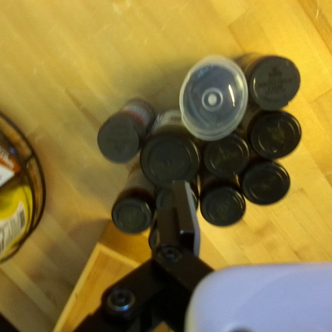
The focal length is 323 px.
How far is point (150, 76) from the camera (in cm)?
38.7
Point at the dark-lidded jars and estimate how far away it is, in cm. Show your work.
Pixel: (170, 158)
Opposite edges: (140, 155), (197, 142)
Size in pixels = sqrt((197 - 140)**2 + (155 - 142)**2) = 58 px
Physical size ~ 5.2 cm
Depth = focal length * physical size / size in pixels = 323 * 5.2 / 58 = 29.0 cm
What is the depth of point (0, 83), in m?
0.42
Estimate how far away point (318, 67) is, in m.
0.36
